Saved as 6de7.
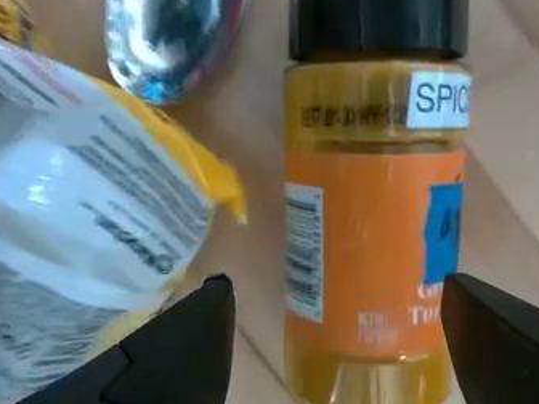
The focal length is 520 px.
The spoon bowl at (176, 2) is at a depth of 140 millimeters.
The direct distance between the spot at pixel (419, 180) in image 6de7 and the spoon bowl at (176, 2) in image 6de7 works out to 79 millimeters.
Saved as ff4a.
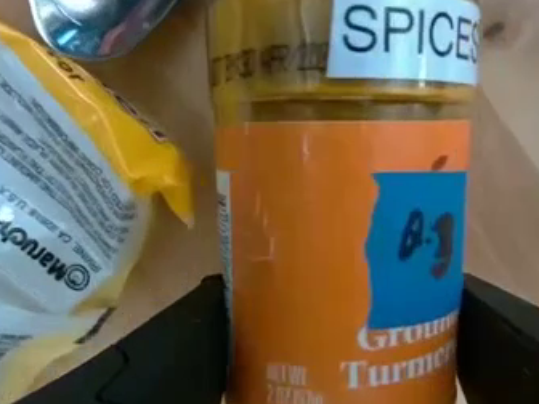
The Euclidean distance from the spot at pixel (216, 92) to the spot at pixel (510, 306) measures 61 millimeters.
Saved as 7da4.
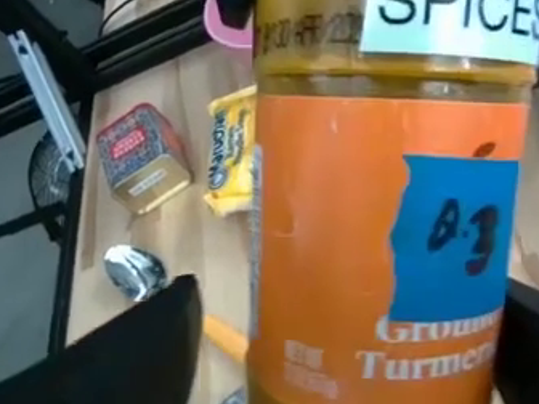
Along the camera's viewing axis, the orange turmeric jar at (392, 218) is 72 millimeters out.
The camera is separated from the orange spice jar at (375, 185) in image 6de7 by 116 millimeters.
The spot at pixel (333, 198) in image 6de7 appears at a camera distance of 120 millimeters.
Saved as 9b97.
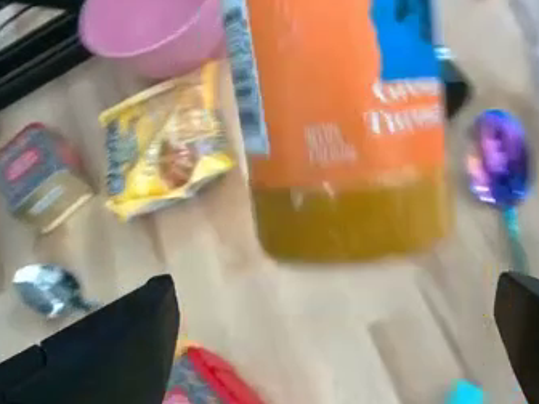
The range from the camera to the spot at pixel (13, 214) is 476 millimeters.
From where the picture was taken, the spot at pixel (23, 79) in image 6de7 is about 123 millimeters away.
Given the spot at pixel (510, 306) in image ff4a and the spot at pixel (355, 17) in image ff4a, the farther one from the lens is the spot at pixel (510, 306) in image ff4a.
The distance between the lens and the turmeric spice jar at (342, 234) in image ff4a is 70 millimeters.
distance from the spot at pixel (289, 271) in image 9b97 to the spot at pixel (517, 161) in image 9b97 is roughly 176 millimeters
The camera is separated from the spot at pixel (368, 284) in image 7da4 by 74 millimeters.
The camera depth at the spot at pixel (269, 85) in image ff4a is 69 millimeters.
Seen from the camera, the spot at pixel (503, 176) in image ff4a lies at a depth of 102 millimeters.
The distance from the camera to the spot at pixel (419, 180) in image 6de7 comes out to 116 millimeters.
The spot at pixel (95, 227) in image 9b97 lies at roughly 485 millimeters from the camera.
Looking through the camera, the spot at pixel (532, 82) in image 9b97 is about 378 millimeters away.
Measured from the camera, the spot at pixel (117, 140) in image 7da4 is 499 millimeters away.
